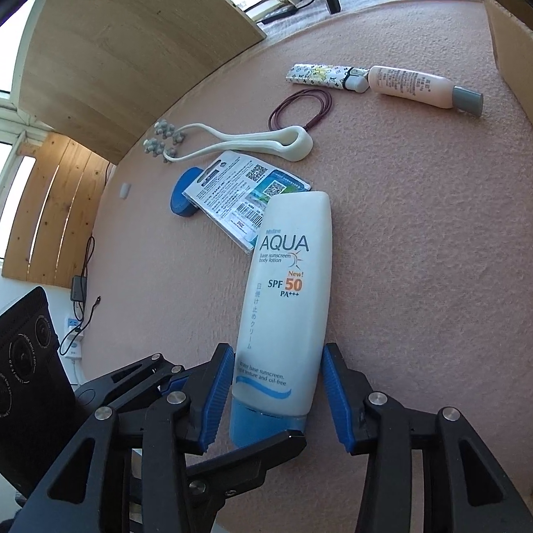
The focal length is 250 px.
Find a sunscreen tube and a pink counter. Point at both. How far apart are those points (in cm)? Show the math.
Sunscreen tube: at (289, 304), depth: about 11.7 cm
Pink counter: at (439, 254), depth: about 9.9 cm
Offset in the image plane: about 7.3 cm
Depth offset = 11.7 - 9.9 = 1.8 cm
Distance = sqrt(offset in the image plane^2 + depth offset^2) = sqrt(7.3^2 + 1.8^2) = 7.5 cm
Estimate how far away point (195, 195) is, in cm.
19.3
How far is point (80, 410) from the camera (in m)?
0.105
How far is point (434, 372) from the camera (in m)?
0.093
